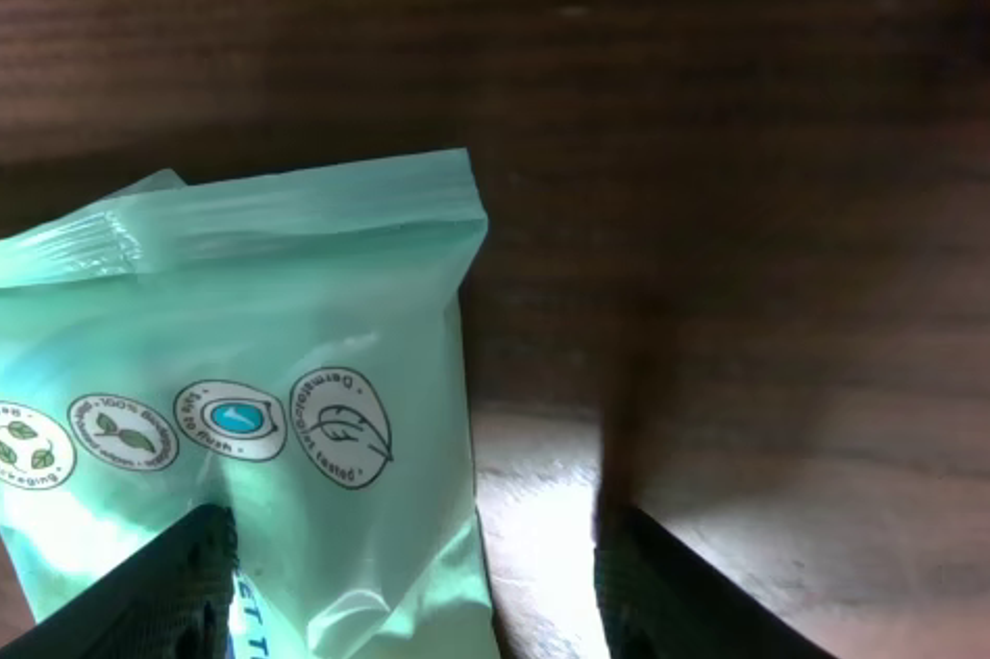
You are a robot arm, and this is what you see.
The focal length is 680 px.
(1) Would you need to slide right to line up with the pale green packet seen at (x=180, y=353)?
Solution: No
